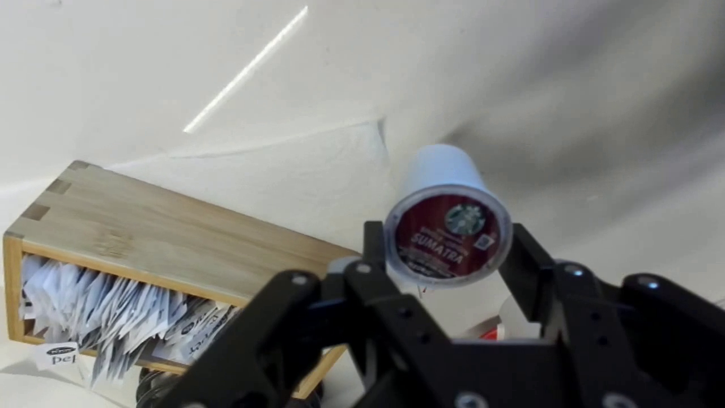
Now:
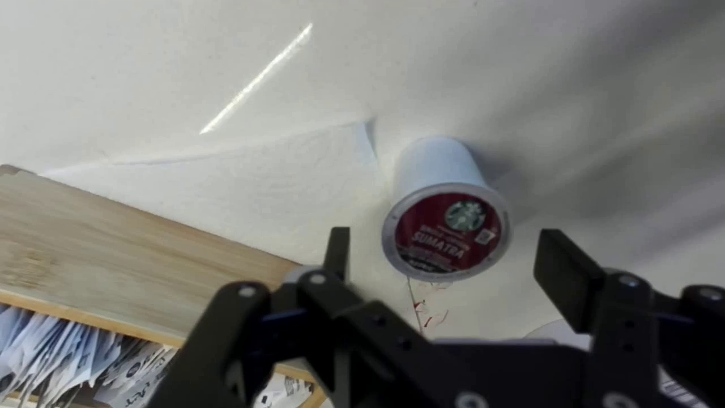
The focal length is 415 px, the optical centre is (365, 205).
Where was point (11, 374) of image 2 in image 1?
[99, 328]
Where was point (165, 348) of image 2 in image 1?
[218, 306]
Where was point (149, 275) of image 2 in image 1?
[203, 248]
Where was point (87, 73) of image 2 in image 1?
[155, 85]
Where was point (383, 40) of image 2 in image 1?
[393, 57]
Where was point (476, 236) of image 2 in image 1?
moved
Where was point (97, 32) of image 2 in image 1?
[167, 53]
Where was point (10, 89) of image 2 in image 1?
[90, 98]
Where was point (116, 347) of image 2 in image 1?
[183, 304]
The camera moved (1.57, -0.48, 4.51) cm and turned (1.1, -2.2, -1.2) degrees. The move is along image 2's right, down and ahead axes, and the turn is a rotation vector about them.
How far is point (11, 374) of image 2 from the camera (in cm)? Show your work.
Same point in image 1: (99, 328)
Lens distortion: small
With the camera's turn undone = (99, 328) rotated by (-1.1, 2.2, 1.2) degrees = (117, 328)
Parallax in x = 117 - 11 = 106 px
Pixels from centre = 117 - 365 = -248 px
Depth = (focal length * move right - pixels from centre * move ahead) / parallax = (415 * 1.57 - (-248) * 4.51) / 106 = (651.55 - (-1118.48)) / 106 = 1770.03 / 106 = 16.7 cm
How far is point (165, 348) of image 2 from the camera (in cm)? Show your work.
Same point in image 1: (218, 306)
Lens distortion: small
With the camera's turn undone = (218, 306) rotated by (-1.1, 2.2, 1.2) degrees = (233, 310)
Parallax in x = 233 - 165 = 68 px
Pixels from centre = 233 - 365 = -132 px
Depth = (focal length * move right - pixels from centre * move ahead) / parallax = (415 * 1.57 - (-132) * 4.51) / 68 = (651.55 - (-595.32)) / 68 = 1246.87 / 68 = 18.3 cm
